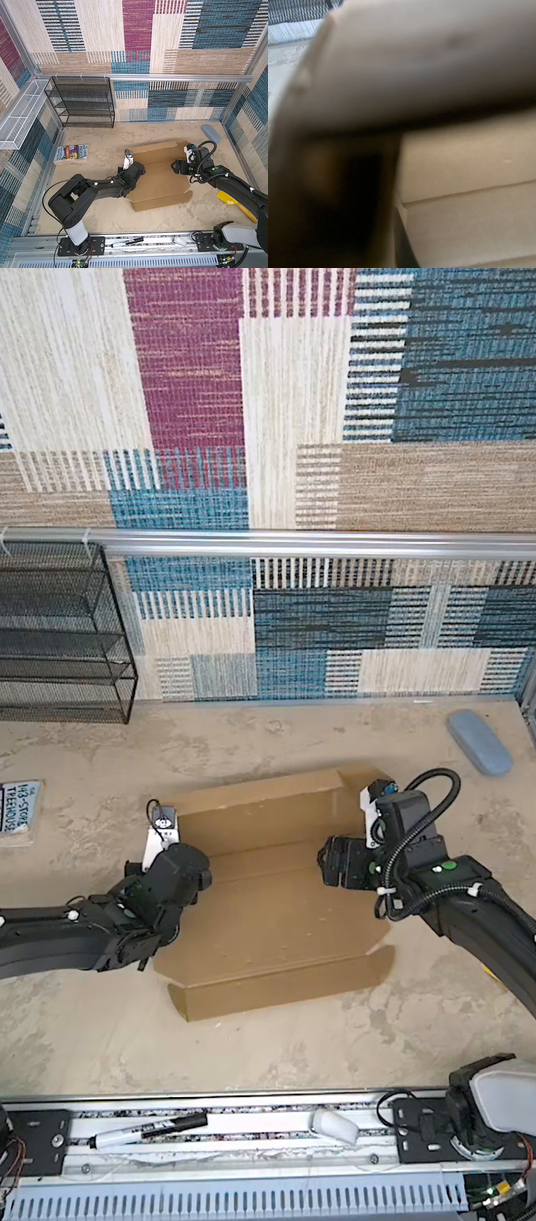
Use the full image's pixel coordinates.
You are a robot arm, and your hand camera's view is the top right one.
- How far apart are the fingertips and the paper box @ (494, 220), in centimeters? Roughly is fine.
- 11 centimeters.
